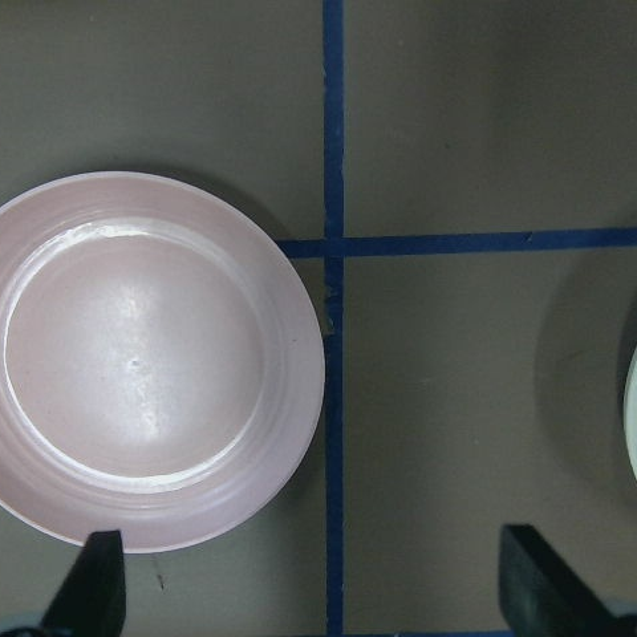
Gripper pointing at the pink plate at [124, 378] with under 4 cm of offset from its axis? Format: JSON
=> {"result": false}
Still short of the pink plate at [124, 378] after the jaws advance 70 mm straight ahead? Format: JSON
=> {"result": true}
